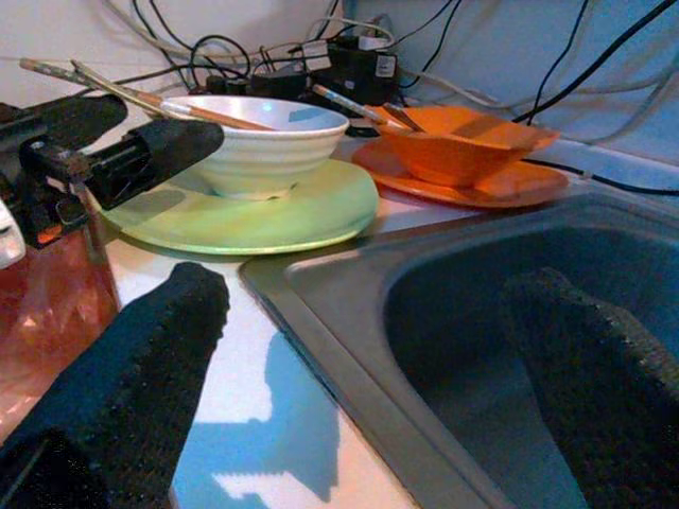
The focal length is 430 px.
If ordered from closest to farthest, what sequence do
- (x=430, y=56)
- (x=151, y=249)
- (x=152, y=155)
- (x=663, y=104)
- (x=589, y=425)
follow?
(x=589, y=425) → (x=152, y=155) → (x=151, y=249) → (x=663, y=104) → (x=430, y=56)

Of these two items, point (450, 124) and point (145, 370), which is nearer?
point (145, 370)

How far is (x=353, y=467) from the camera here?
151 millimetres

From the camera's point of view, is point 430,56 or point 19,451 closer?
point 19,451

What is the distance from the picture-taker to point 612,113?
485 mm

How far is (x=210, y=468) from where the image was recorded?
0.148 m

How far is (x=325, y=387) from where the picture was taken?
0.608 ft

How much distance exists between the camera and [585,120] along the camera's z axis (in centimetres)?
51.2

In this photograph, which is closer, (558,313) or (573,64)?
(558,313)

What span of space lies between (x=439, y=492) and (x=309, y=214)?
220 millimetres

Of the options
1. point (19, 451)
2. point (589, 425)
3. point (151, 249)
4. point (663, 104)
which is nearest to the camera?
point (19, 451)

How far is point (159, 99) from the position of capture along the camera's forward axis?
0.336 m

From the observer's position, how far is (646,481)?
6.3 centimetres

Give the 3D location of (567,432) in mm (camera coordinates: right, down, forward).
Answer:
(42, 33, 78)

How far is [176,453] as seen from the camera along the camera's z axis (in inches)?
3.01

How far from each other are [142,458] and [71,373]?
1.7 centimetres

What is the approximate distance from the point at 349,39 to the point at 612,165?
47.2cm

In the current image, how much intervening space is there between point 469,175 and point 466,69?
0.310 meters

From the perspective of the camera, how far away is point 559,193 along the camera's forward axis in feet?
1.350

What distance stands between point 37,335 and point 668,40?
27.67 inches

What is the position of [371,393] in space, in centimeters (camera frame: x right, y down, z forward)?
(1.4, 6.1, 18.2)

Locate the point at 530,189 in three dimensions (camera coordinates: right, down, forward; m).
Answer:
(0.194, -0.063, 0.428)

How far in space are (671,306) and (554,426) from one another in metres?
0.396
